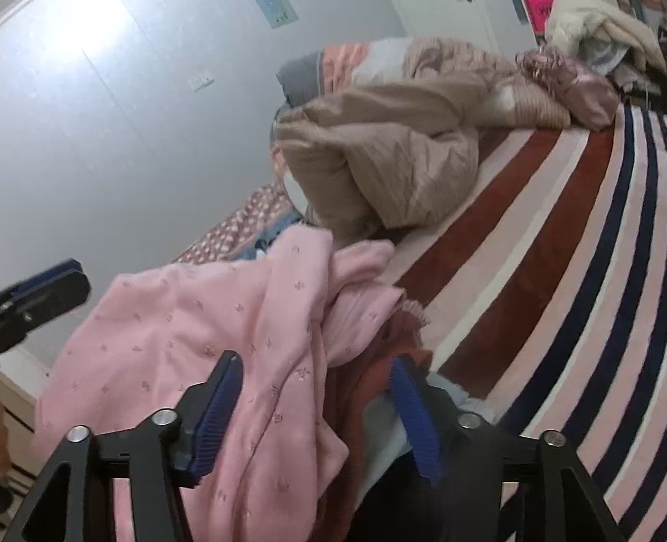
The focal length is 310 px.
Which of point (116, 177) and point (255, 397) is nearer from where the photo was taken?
point (255, 397)

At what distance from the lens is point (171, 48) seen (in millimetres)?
1415

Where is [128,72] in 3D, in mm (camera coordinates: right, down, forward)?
(-1235, -1251, 1308)

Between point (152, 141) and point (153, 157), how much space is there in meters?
0.10

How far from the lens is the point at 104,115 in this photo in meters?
1.32

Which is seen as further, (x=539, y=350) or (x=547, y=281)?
(x=547, y=281)

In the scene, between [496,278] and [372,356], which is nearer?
[372,356]

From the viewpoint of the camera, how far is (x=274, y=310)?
6.11 inches

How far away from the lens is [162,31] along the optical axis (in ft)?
4.34

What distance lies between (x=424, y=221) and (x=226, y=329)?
438 mm

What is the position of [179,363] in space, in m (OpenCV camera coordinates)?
(-0.085, 0.052, 0.153)

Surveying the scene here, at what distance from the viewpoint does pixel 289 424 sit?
0.13 m

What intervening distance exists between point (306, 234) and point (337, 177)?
300 millimetres

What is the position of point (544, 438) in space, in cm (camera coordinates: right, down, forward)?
(6.0, 4.6, 6.3)

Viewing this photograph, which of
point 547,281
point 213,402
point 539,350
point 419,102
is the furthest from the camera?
point 419,102

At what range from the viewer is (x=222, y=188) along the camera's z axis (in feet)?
6.44

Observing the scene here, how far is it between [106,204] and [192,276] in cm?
189.7

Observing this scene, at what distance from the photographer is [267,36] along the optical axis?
1765mm

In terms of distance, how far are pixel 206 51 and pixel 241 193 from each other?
1069mm

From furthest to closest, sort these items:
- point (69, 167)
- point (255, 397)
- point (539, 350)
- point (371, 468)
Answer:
1. point (69, 167)
2. point (539, 350)
3. point (371, 468)
4. point (255, 397)

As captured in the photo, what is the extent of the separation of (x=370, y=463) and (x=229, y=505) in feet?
0.29

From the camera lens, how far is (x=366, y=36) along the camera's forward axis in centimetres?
223.2

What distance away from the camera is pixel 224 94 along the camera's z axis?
175.4 centimetres
